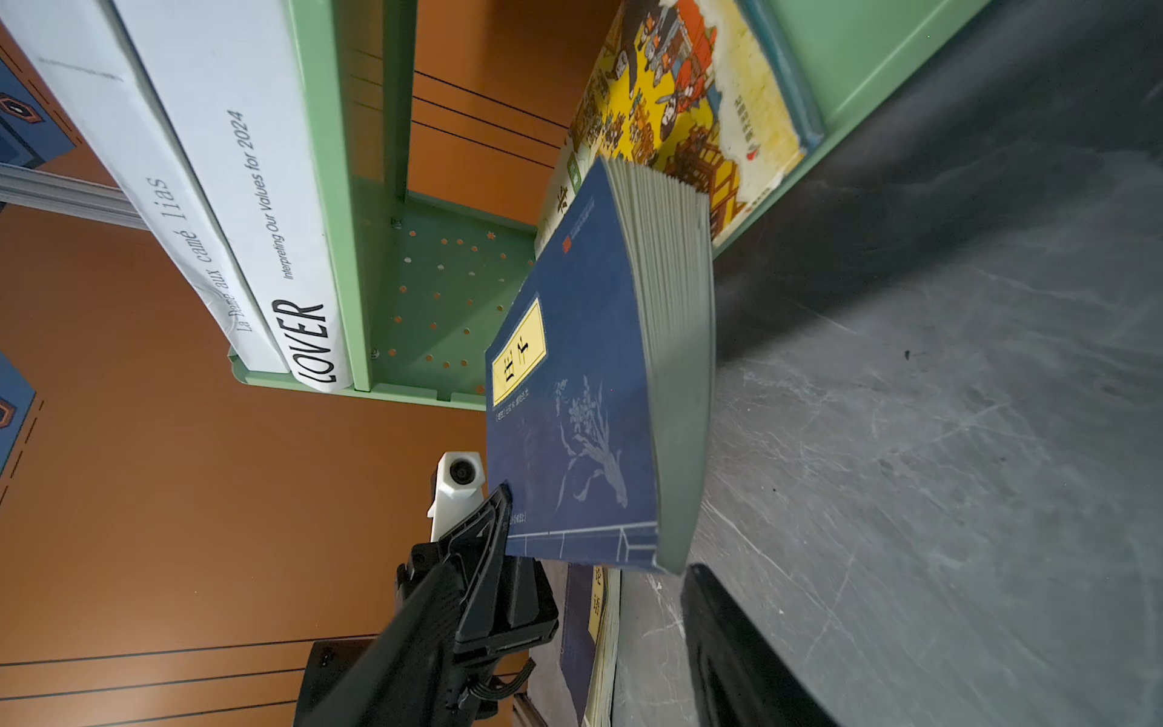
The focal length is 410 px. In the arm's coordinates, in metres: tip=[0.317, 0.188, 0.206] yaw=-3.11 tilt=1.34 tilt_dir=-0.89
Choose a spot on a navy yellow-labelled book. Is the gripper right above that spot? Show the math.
Navy yellow-labelled book: at (599, 357)
Going straight down, the gripper lands at: (1038, 579)
Offset right in the image ≈ -0.025 m
Offset up in the image ≈ 0.068 m
Image right, in the arm's axes = (cos(yaw), sin(yaw)) = (cos(-3.11), sin(-3.11)) = (-1.000, -0.032)
Image up, in the arm's axes = (-sin(yaw), cos(yaw)) = (0.032, -1.000)
Move = offset right · image right + offset up · image up = -0.025 · (-1.000, -0.032) + 0.068 · (0.032, -1.000) = (0.027, -0.067) m
Goal = tip + move = (0.317, 0.188) + (0.027, -0.067) = (0.344, 0.121) m
Distance to move = √(0.027² + (-0.067)²) = 0.072 m
Lined up (within 0.02 m)? 0.072 ≥ 0.02, so no
